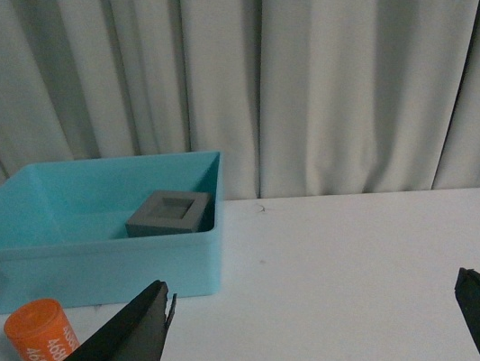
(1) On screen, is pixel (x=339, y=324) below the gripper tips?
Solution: yes
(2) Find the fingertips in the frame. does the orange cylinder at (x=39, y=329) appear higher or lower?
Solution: lower
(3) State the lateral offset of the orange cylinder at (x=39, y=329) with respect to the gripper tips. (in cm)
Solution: left: 21.0 cm
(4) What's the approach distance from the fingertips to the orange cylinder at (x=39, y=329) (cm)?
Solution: 13.7 cm
